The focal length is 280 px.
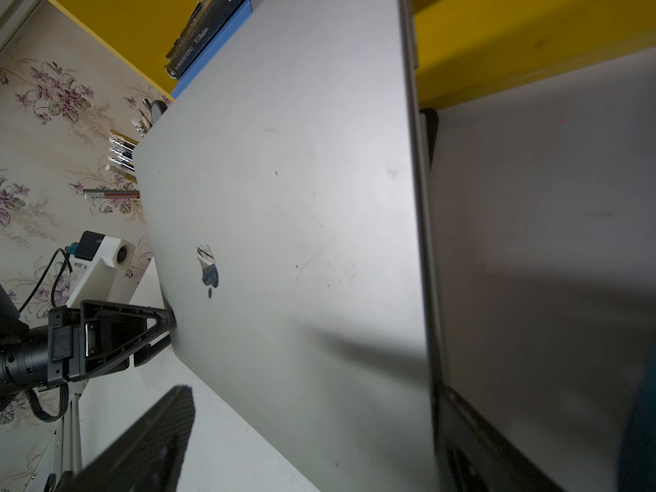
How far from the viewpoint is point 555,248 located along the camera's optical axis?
0.145 m

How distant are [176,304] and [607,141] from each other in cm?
31.2

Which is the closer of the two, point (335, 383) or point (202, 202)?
point (335, 383)

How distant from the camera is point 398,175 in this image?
0.080 m

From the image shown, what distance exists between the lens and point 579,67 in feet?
0.568

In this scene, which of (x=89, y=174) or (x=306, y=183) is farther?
(x=89, y=174)

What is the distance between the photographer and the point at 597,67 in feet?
0.550

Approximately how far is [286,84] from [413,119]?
5.2cm

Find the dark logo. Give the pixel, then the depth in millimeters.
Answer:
(209, 270), 182 millimeters

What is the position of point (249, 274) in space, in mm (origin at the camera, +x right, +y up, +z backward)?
(-43, -14, -147)

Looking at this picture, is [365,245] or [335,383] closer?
[365,245]

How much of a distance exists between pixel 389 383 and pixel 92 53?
825mm

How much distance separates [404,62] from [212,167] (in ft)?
0.384

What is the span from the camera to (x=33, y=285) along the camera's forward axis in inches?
20.24

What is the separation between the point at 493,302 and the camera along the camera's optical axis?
0.497 ft

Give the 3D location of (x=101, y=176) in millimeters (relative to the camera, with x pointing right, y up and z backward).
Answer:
(-513, 147, -580)

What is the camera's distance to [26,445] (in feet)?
1.703

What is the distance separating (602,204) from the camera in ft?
0.462
